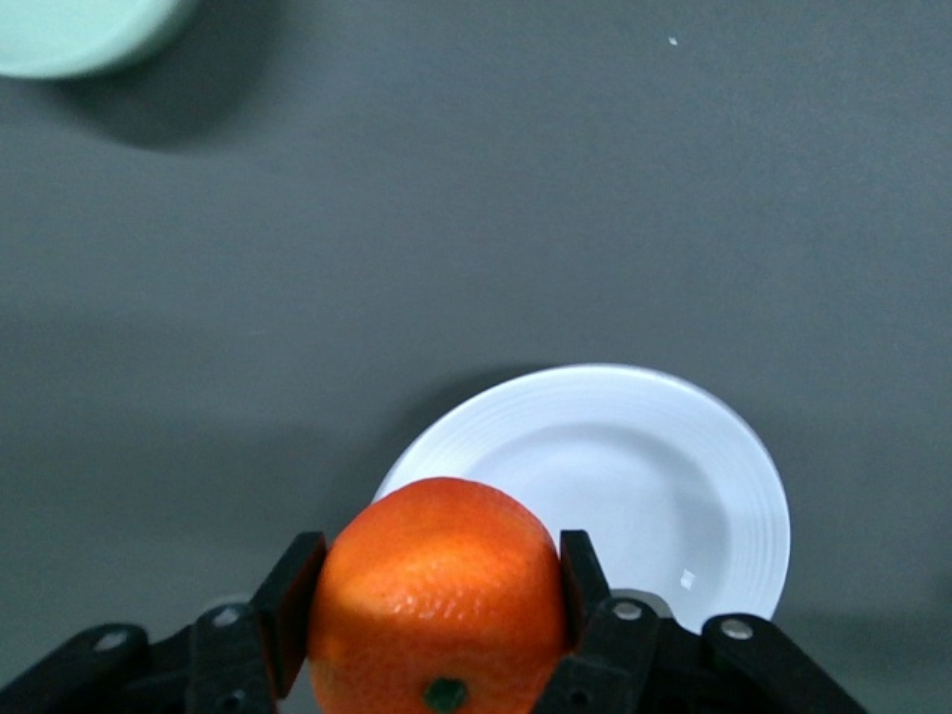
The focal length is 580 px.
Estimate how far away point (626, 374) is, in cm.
27.4
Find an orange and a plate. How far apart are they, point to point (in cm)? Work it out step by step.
Orange: at (438, 610), depth ≈ 12.0 cm
Plate: at (619, 452), depth ≈ 29.7 cm
Difference across the image ≈ 8.1 cm
Depth difference = 29.7 − 12.0 = 17.7 cm
Total distance = √(difference across the image² + depth difference²) = √(8.1² + 17.7²) = 19.5 cm
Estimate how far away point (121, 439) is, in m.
0.296
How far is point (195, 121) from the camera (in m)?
0.258
